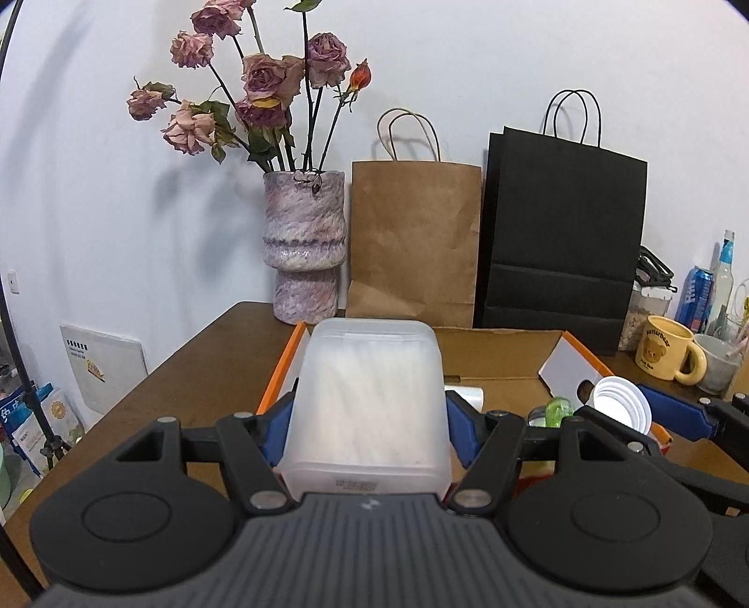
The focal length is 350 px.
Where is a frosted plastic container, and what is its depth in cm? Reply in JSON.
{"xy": [368, 427], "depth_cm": 11.5}
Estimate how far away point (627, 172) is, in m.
0.396
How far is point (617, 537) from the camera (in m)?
0.040
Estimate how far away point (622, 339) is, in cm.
49.8
